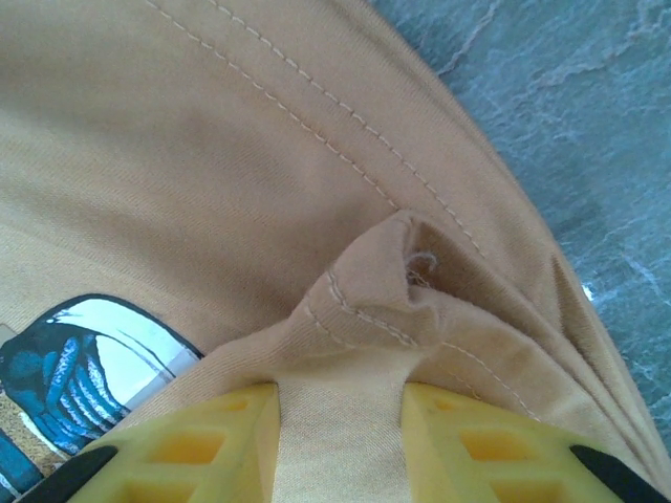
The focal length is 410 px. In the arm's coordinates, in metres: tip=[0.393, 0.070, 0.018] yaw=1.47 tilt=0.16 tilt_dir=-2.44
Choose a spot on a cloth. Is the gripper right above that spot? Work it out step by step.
Cloth: pixel (253, 170)
Where the gripper would land: (341, 402)
Offset right in the image ≈ -0.017 m
Offset up in the image ≈ 0.053 m
Image right, in the arm's axes = (cos(yaw), sin(yaw)) = (cos(1.47), sin(1.47)) = (0.101, 0.995)
Image up, in the arm's axes = (-sin(yaw), cos(yaw)) = (-0.995, 0.101)
Move = offset right × image right + offset up × image up = -0.017 × (0.101, 0.995) + 0.053 × (-0.995, 0.101) = (-0.054, -0.012) m
Target = tip + move = (0.393, 0.070) + (-0.054, -0.012) = (0.339, 0.058) m
Distance to move = √((-0.054)² + (-0.012)²) = 0.055 m
Lined up (within 0.02 m)? 0.055 ≥ 0.02, so no
